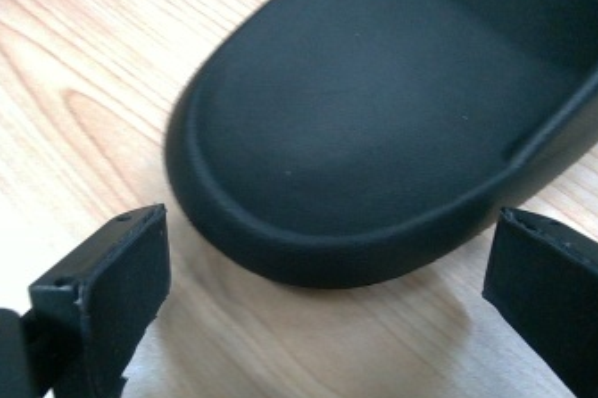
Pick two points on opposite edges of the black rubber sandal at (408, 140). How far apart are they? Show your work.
Actual size ≈ 12.5 cm
Endpoints: (168, 140), (595, 140)
Size in the image = 595 - 168 = 427 px
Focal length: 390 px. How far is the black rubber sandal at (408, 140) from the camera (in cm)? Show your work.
Distance from the camera = focal length * actual size / size in the image = 390 * 12.5 / 427 = 11.4 cm
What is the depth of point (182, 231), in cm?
10.1
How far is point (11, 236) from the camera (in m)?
0.108
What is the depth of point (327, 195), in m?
0.094
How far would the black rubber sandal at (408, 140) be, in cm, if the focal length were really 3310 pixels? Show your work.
Distance from the camera = focal length * actual size / size in the image = 3310 * 12.5 / 427 = 96.9 cm
